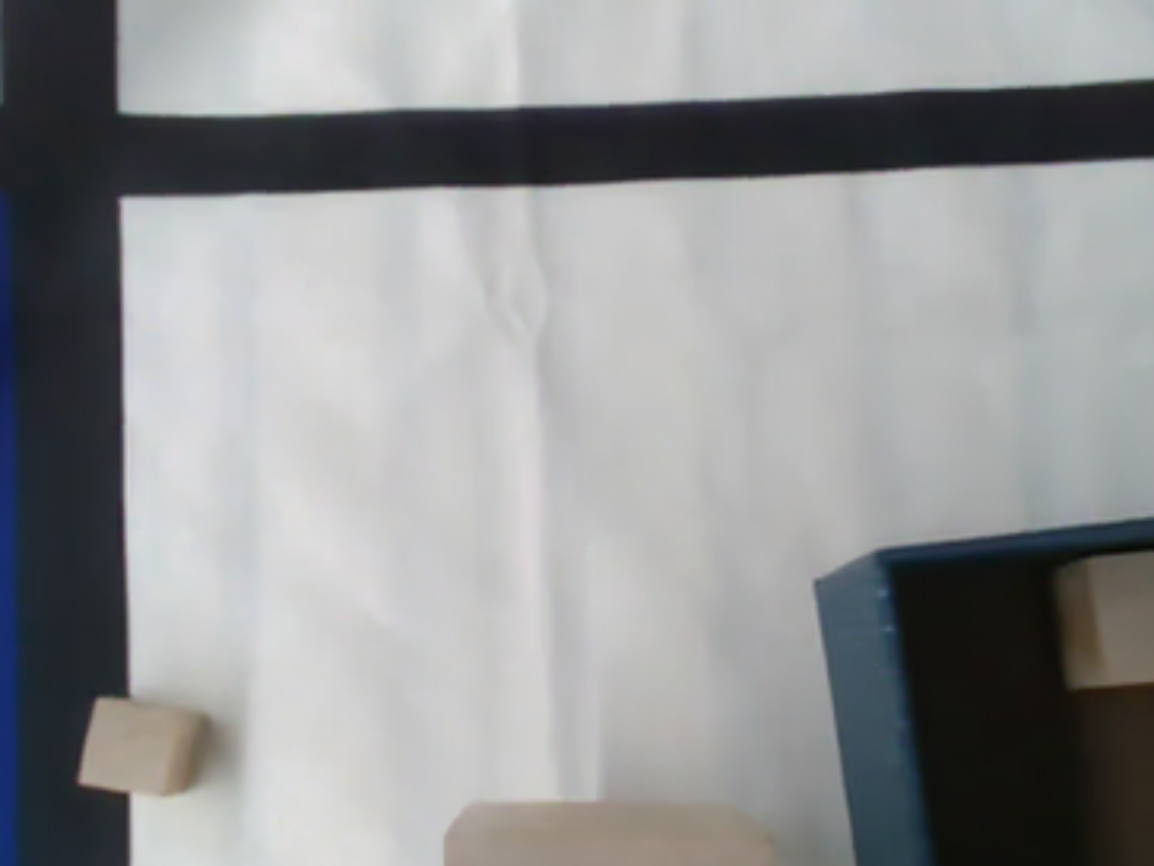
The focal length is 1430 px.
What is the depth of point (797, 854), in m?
0.347
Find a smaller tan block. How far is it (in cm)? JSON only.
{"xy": [137, 759], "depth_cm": 32.7}
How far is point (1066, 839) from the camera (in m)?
0.348
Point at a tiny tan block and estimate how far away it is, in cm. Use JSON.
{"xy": [1139, 597], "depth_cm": 32.6}
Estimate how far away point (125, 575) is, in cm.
34.7
